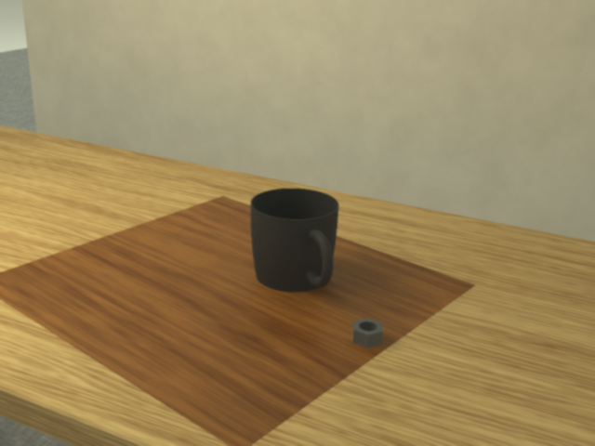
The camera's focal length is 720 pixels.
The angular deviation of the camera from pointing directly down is 67 deg.
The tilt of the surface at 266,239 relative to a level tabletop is 88 deg.
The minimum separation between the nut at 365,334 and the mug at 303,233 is 5.1 cm.
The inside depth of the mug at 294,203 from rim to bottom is 7.6 cm.
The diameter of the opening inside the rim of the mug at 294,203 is 8.7 cm.
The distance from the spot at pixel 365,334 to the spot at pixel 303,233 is 12.1 cm.
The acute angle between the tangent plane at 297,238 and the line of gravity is 1 deg.
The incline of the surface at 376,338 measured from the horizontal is 89 deg.
